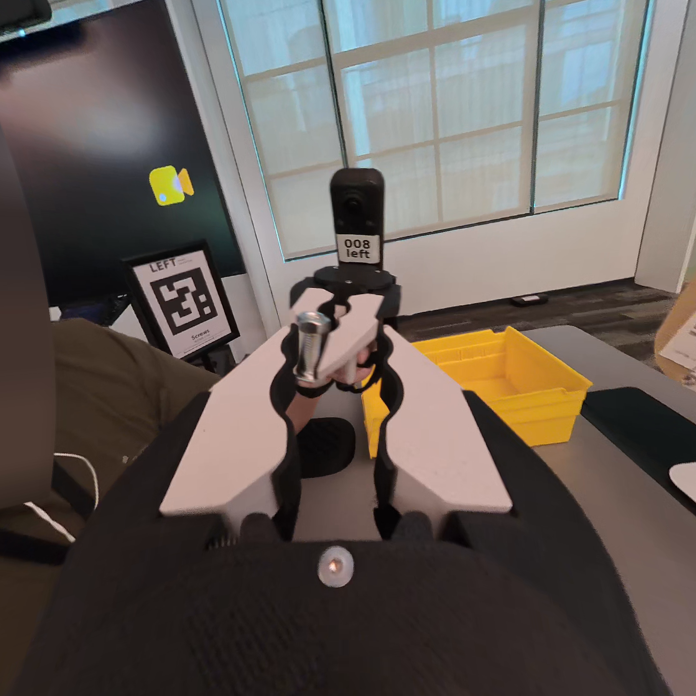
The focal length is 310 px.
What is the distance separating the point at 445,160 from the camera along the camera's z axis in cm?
264.1

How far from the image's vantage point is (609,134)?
257.7 centimetres

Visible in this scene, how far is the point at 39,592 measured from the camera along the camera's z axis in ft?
0.77

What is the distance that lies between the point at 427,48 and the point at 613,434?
304.1 centimetres

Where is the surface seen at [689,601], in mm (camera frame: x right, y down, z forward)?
(292, 219, 271)

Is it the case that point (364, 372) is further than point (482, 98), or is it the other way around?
point (482, 98)

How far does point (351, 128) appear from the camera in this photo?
2.55 meters

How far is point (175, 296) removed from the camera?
0.83 meters

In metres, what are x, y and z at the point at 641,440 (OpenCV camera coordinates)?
(0.397, 0.128, 0.430)

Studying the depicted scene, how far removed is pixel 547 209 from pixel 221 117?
281.8 cm

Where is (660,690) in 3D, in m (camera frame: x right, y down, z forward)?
(0.042, 0.046, 0.042)

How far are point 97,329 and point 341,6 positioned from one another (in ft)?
10.12

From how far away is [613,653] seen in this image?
4.5 centimetres

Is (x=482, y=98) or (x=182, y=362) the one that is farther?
(x=482, y=98)

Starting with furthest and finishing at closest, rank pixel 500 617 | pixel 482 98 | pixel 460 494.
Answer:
pixel 482 98, pixel 460 494, pixel 500 617

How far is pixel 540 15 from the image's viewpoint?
230.0cm

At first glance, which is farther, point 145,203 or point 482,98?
point 482,98

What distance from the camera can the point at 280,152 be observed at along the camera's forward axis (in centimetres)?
260.2

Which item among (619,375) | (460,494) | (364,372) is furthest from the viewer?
(619,375)

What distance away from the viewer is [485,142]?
2597 mm

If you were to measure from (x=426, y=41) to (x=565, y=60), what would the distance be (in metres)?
1.05

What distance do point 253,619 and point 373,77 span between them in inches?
125.67

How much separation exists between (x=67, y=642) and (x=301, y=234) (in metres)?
3.03
